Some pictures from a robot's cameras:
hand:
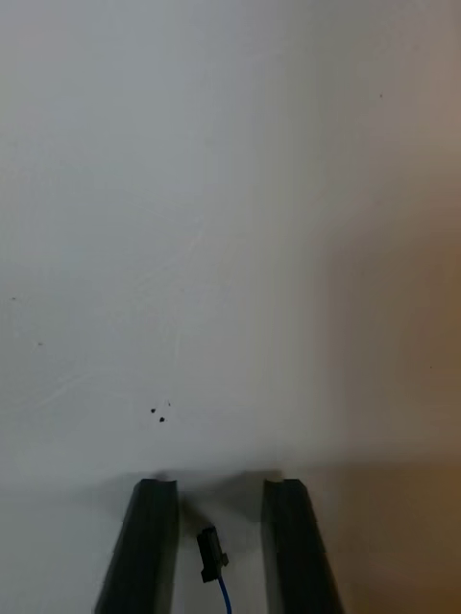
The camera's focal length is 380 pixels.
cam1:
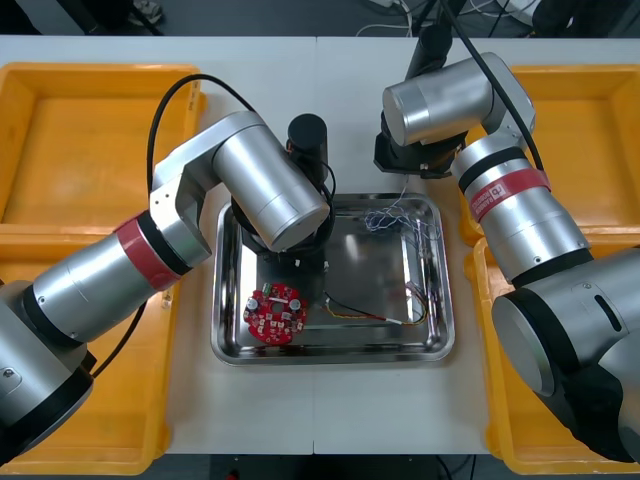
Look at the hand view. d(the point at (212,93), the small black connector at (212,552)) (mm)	116
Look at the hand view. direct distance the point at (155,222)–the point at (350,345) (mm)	59
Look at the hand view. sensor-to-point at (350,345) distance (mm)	99
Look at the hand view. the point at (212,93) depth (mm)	90
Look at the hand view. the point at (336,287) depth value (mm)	97
